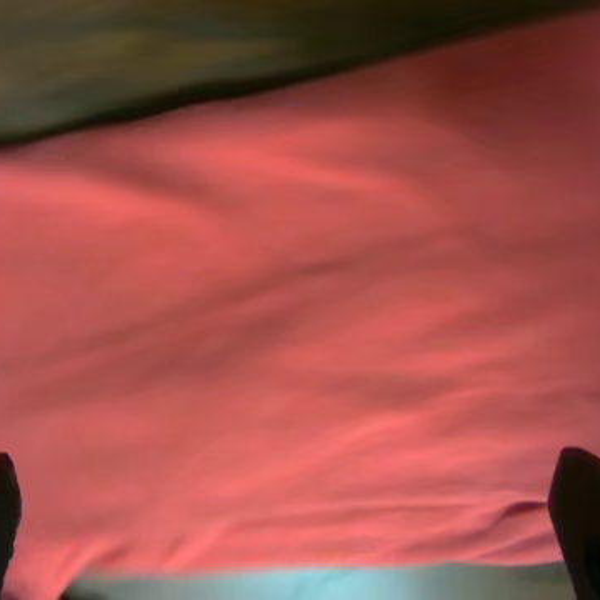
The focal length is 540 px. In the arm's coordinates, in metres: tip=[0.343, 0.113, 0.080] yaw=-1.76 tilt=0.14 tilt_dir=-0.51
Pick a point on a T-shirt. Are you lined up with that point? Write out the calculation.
T-shirt: at (282, 307)
Spot straight below the gripper: (269, 321)
Error right in the image ≈ 0.005 m
Error up in the image ≈ 0.005 m
Image right, in the arm's axes = (cos(yaw), sin(yaw)) = (cos(-1.76), sin(-1.76)) = (-0.188, -0.982)
Image up, in the arm's axes = (-sin(yaw), cos(yaw)) = (0.982, -0.188)
Move = error right × image right + error up × image up = 0.005 × (-0.188, -0.982) + 0.005 × (0.982, -0.188) = (0.004, -0.006) m
Target = tip + move = (0.343, 0.113) + (0.004, -0.006) = (0.347, 0.107) m
Length of the move = √(0.004² + (-0.006)²) = 0.007 m
Lined up (within 0.02 m)? 0.007 < 0.02, so yes
